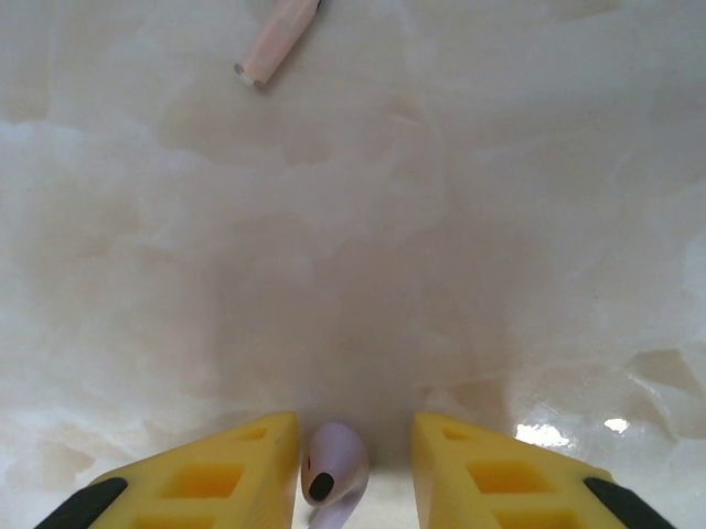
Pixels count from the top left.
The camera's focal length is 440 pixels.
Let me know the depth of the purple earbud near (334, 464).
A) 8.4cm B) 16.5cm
A)

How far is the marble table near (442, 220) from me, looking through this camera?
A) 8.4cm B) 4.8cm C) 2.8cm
A)

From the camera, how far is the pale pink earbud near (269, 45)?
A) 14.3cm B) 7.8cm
B)

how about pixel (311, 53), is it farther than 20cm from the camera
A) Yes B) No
B)

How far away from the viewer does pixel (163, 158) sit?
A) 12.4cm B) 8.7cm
B)

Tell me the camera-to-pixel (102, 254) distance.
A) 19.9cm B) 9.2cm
B)

